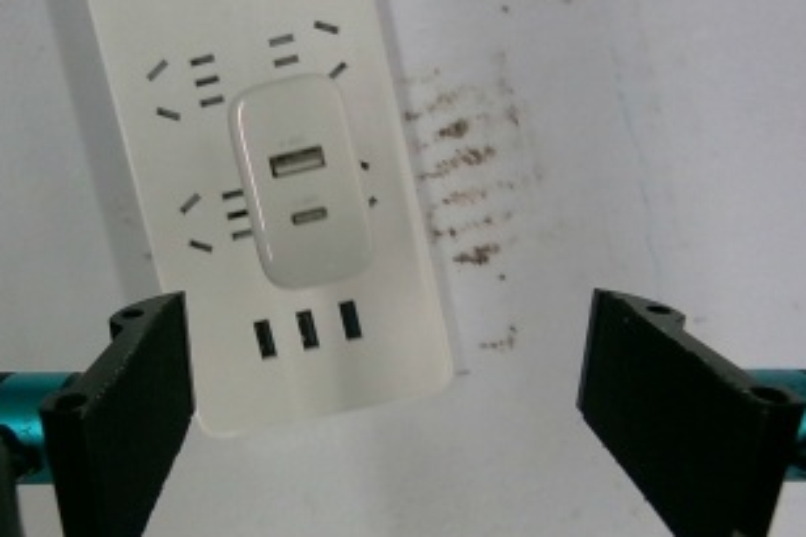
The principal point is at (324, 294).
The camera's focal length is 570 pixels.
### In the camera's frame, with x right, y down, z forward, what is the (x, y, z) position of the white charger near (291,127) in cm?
(-1.0, -5.1, 17.3)

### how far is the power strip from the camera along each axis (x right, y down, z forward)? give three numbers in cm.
(-0.2, 1.7, 18.1)

